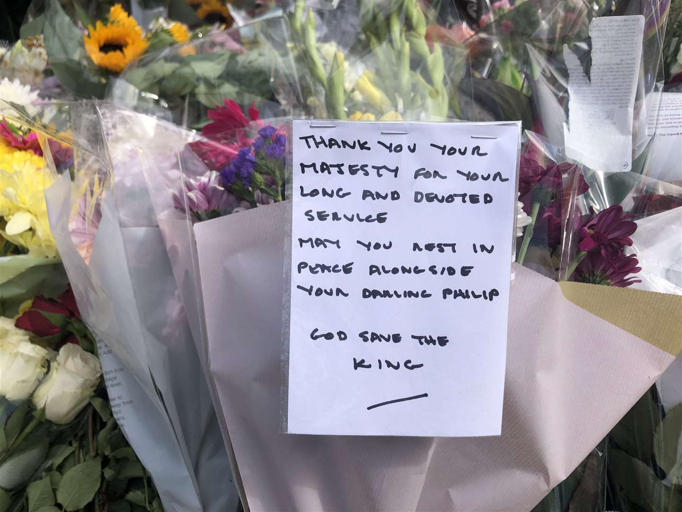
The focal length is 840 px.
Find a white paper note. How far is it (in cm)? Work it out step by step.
Location: (399, 276)
Opposite edges: (388, 435), (412, 123)
Size in pixels = √((412 − 388)² + (435 − 123)²) = 313 px
Real size ≈ 20.1 cm
Depth = focal length × real size ÷ size in pixels = 840 × 20.1 ÷ 313 = 53.9 cm
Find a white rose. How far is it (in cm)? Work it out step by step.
Location: (68, 384)
Opposite edges: (48, 419), (86, 352)
Size in pixels = √((86 − 48)² + (419 − 352)²) = 77 px
Real size ≈ 5.9 cm
Depth = focal length × real size ÷ size in pixels = 840 × 5.9 ÷ 77 = 64.4 cm
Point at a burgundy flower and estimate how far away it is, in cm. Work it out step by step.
Location: (607, 270)
Opposite edges: (573, 273), (641, 269)
Size in pixels = √((641 − 573)² + (273 − 269)²) = 68 px
Real size ≈ 4.7 cm
Depth = focal length × real size ÷ size in pixels = 840 × 4.7 ÷ 68 = 58.1 cm
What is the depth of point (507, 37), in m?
0.80
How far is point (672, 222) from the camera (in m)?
0.62
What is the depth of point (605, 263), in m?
0.57
